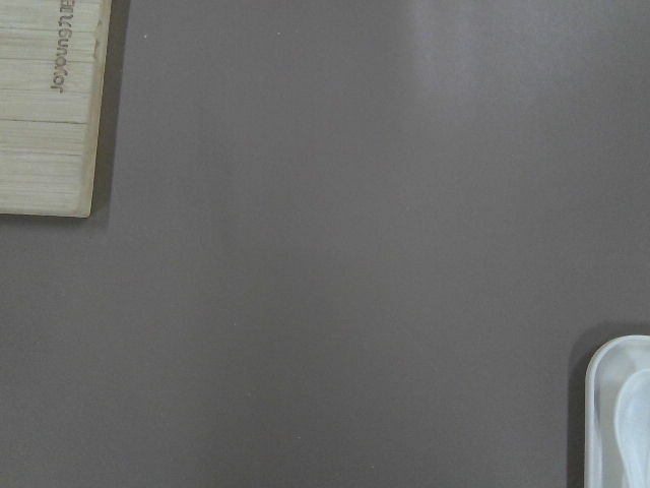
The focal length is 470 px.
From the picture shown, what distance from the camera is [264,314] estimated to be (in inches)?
13.20

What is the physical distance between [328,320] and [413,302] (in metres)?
0.06

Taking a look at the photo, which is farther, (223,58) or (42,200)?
(223,58)

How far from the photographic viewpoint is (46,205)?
32.3cm

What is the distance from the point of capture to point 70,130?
32.7 centimetres

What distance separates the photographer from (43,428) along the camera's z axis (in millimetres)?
324

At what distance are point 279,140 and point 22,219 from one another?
0.19m

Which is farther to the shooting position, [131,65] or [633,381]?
[131,65]

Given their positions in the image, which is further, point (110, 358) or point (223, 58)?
point (223, 58)

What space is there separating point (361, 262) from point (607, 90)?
23.0cm

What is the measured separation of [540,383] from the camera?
0.34 metres

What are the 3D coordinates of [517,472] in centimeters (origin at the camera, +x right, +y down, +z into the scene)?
(13.5, 15.9, 33.0)

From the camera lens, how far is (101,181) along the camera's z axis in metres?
0.34

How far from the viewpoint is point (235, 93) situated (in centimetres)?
34.9

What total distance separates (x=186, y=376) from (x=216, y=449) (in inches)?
2.14

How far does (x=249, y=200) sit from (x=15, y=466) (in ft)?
0.80

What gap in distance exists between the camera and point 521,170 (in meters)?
0.35

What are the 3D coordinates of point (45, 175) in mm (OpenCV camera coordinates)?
(-193, -49, 324)

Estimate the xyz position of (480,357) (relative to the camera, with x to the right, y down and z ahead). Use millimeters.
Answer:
(111, 79, 337)

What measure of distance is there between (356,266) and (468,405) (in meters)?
0.12

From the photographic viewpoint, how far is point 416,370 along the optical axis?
0.34m
